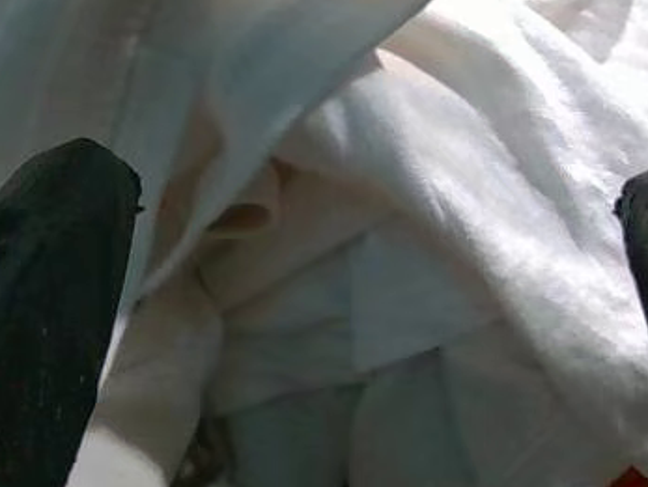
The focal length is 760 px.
Q: Which of these two is further from the camera: the point at (105, 271), the point at (557, 60)? Format: JSON
A: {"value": "point at (557, 60)"}
Q: Which of these two is further from the camera: the point at (622, 112), the point at (269, 459)? Format: JSON
A: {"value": "point at (269, 459)"}
Q: Has the point at (477, 215) got more than 40 centimeters of space between it and the camera? Format: JSON
A: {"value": false}
Q: how far away is the point at (497, 236) from the camera in this shot
Use cm. Format: JSON
A: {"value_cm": 15.3}
Q: For this image, determine the depth of the point at (320, 180). Use cm. Format: JSON
A: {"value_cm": 16.8}
Q: Could you work out the distance between the point at (622, 112) and the point at (557, 60)? Use cm. Format: JSON
A: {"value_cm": 1.8}
Q: How far is the point at (105, 271) away from the point at (497, 236)? Use cm. Format: JSON
A: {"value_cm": 8.9}
